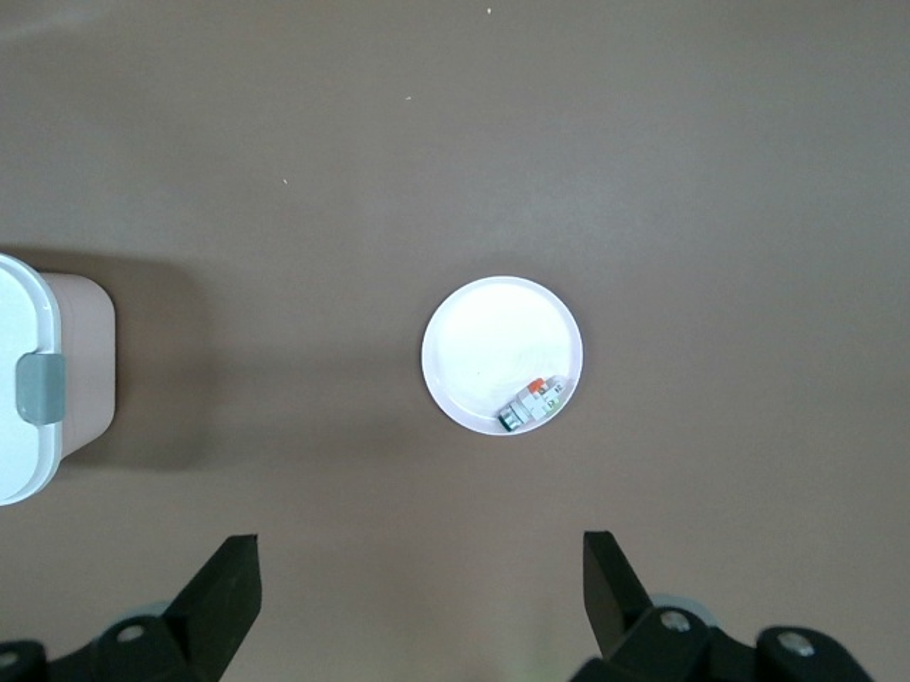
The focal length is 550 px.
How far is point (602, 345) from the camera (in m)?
0.644
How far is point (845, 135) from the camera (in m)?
0.614
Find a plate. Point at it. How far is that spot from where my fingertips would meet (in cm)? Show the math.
Where the fingertips would meet: at (421, 543), depth ~ 16.4 cm
Plate: at (484, 341), depth ~ 63.9 cm
Forward = object depth - fingertip depth = 63.9 - 16.4 = 47.5 cm
Right of the fingertips ~ 4.1 cm
Down from the fingertips ~ -6.2 cm
Distance = sqrt(forward**2 + right**2 + down**2) = sqrt(47.5**2 + 4.1**2 + (-6.2)**2) = 48.1 cm
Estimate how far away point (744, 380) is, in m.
0.649
